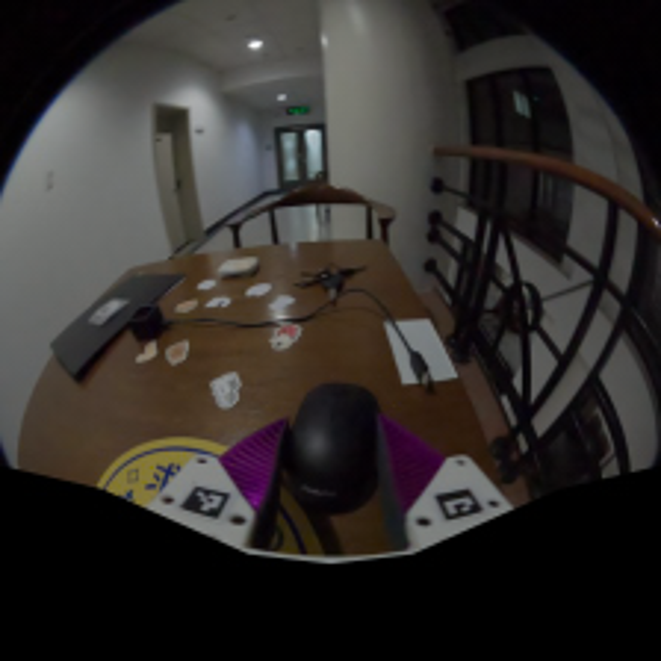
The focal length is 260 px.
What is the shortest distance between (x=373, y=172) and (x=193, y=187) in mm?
2897

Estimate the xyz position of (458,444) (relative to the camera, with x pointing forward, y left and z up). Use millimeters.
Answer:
(179, -106, -94)

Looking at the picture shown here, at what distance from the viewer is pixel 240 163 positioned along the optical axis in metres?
4.159

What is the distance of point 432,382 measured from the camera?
0.227 metres

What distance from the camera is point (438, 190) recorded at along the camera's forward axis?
114.7cm

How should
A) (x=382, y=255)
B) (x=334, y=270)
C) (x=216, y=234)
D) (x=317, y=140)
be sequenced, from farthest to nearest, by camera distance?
(x=317, y=140) → (x=216, y=234) → (x=382, y=255) → (x=334, y=270)

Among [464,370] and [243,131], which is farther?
[243,131]

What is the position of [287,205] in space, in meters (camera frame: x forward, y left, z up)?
(1.114, 0.205, 0.590)

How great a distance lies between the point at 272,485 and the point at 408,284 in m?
0.361

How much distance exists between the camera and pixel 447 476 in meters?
0.093

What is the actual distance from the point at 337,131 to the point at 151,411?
155.9 cm

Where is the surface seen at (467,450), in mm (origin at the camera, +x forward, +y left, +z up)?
(173, -112, -98)

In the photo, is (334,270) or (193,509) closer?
(193,509)

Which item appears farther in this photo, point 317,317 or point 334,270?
point 334,270

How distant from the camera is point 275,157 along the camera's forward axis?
209.51 inches

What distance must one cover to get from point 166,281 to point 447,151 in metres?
1.230

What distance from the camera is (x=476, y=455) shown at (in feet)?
0.547

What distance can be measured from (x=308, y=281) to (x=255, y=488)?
1.132ft

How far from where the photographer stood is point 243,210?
461.5cm

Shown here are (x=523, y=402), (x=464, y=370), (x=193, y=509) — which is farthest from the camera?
(x=464, y=370)

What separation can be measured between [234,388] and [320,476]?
0.146 metres

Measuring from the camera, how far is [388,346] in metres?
0.280

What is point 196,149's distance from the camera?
256.6cm
